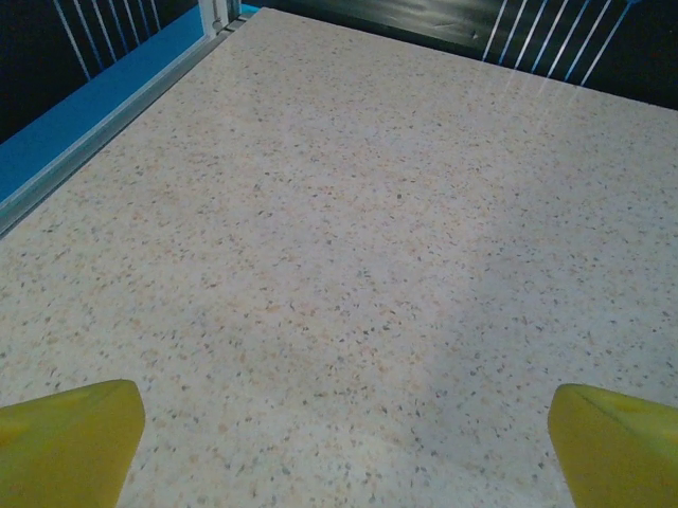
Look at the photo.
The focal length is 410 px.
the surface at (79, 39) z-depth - 0.35 m
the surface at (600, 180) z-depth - 0.34 m
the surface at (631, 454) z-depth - 0.07 m
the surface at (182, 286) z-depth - 0.24 m
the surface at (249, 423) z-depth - 0.20 m
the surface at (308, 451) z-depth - 0.19 m
